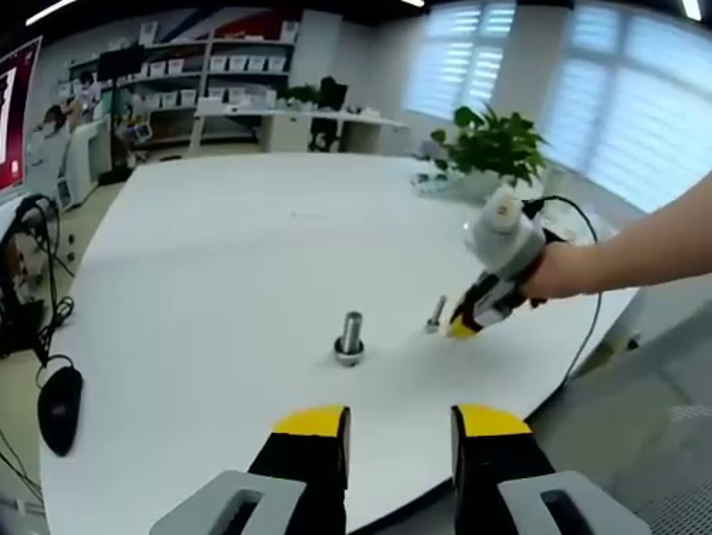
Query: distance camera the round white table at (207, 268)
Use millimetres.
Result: 461 mm
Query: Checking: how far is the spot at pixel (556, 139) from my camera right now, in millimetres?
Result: 2051 mm
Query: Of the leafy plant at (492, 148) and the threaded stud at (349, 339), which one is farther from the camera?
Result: The leafy plant
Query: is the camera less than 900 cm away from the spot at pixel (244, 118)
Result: Yep
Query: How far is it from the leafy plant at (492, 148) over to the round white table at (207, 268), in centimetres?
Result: 89.1 cm
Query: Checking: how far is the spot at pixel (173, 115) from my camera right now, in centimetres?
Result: 390.4 cm
